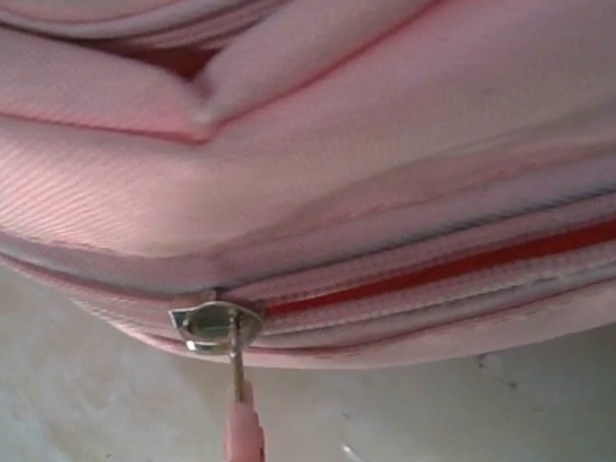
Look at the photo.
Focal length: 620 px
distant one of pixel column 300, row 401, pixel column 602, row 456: pixel column 300, row 401
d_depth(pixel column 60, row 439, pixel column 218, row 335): 11 centimeters
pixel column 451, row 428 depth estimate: 16 centimeters
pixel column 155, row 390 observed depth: 19 centimeters
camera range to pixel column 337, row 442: 17 centimeters
